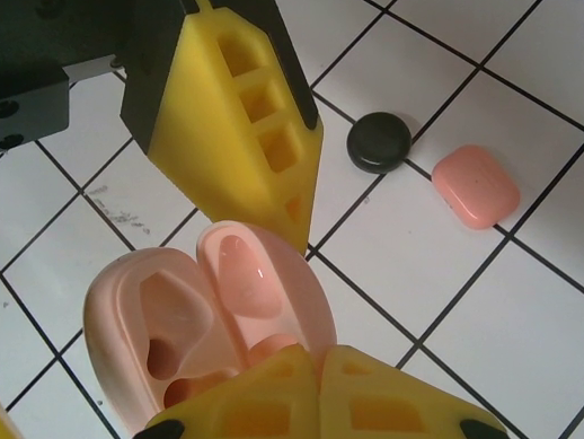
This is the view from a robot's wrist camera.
Operator: whether point 189,133 is farther from the viewer than the open case located at 192,317
Robot: yes
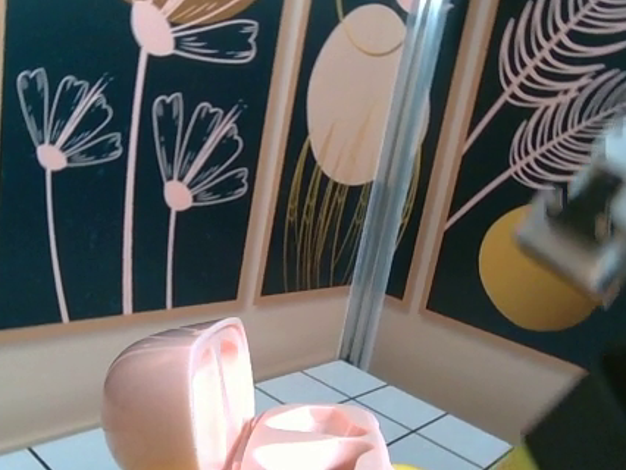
Operator: whether point 542,121 is farther from the viewer than point 235,28
Robot: yes
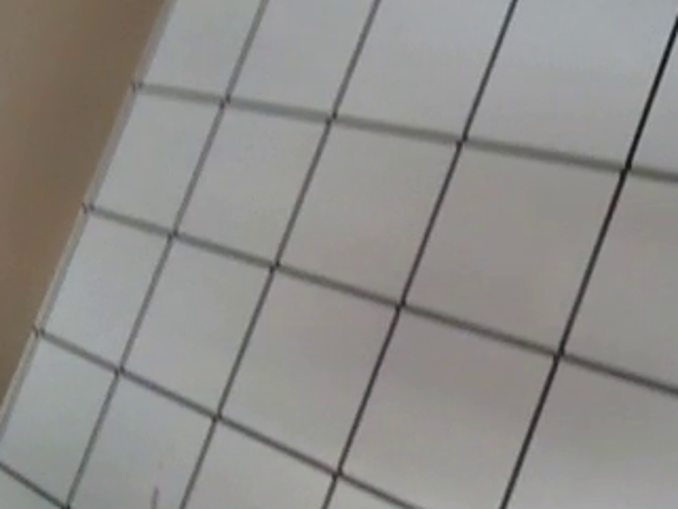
Operator: whether point 391,15 is farther from the viewer than point 45,49
Robot: no
